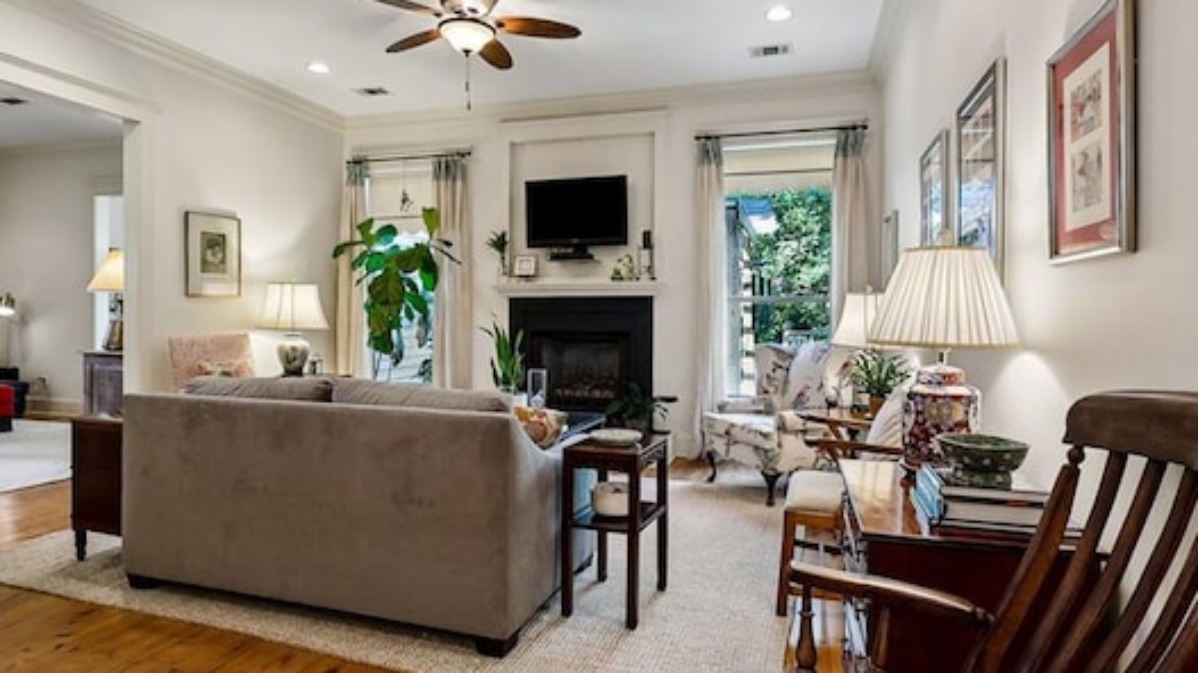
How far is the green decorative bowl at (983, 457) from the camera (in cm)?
138.2
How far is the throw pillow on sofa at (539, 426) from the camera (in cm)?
259.4
